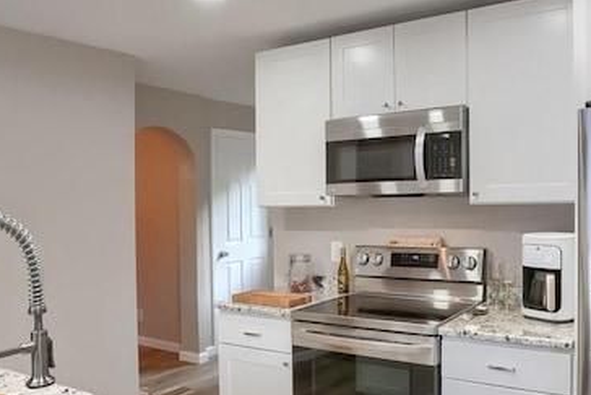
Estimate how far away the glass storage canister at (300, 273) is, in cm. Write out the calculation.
Edges: (299, 253), (300, 293)
Real size: about 24.6 cm
Apparent size = sqrt((300 - 299)^2 + (293 - 253)^2) = 40 px
Focal length: about 540 px
Distance from the camera = focal length * real size / apparent size = 540 * 24.6 / 40 = 332.1 cm
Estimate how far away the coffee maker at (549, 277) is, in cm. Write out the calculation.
Edges: (549, 232), (549, 321)
Real size: about 37.2 cm
Apparent size = 321 - 232 = 89 px
Distance from the camera = focal length * real size / apparent size = 540 * 37.2 / 89 = 225.7 cm
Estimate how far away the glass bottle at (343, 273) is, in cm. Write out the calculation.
Edges: (343, 246), (343, 294)
Real size: about 28.1 cm
Apparent size = 294 - 246 = 48 px
Distance from the camera = focal length * real size / apparent size = 540 * 28.1 / 48 = 316.1 cm
